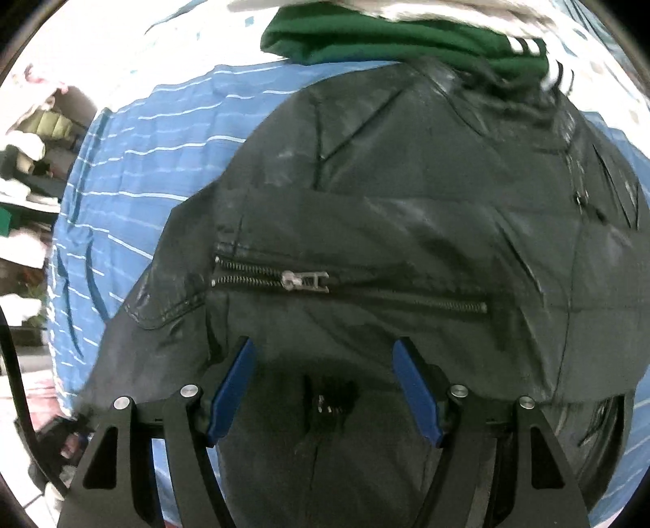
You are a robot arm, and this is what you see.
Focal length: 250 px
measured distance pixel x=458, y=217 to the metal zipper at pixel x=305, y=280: 10.0 cm
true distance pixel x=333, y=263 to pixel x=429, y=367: 7.5 cm
